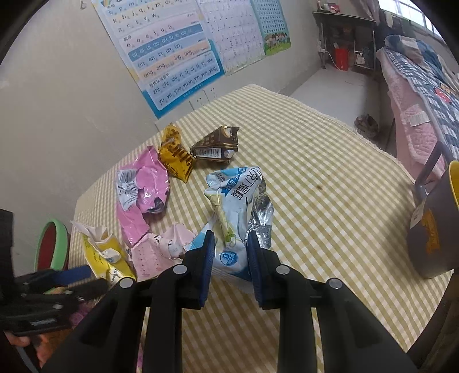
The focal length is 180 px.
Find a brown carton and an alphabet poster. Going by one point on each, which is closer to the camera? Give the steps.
Brown carton: pixel (217, 146), depth ≈ 21.4 cm
Alphabet poster: pixel (169, 54), depth ≈ 47.2 cm
Comparison: 21.4 < 47.2
Answer: brown carton
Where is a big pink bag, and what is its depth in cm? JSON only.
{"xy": [143, 195], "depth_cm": 20.6}
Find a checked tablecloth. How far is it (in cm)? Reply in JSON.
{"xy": [330, 178], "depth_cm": 17.8}
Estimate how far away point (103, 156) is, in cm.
47.8
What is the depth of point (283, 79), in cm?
104.0
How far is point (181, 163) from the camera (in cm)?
24.0
